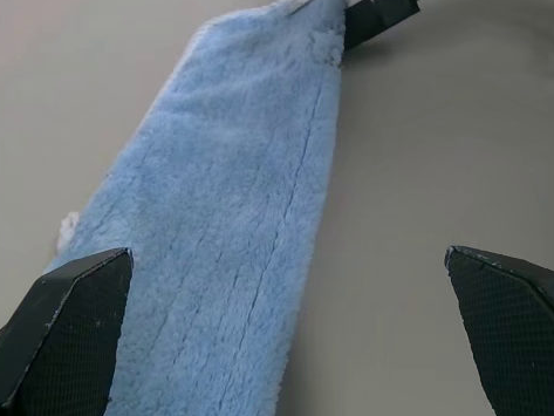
How far into the scene is the point at (x=105, y=174), counting from the camera (meters)? Answer in JSON. Answer: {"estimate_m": 0.206}
I'd like the distance from the camera to the point at (x=50, y=313). [meters] Answer in JSON. Answer: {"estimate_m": 0.066}
From where this photo was taken, how far away is the point at (x=532, y=33) (meters)? Answer in JSON. Answer: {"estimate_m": 0.262}
Estimate the distance from the camera to the point at (x=296, y=161). [meters] Answer in JSON. Answer: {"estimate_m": 0.201}
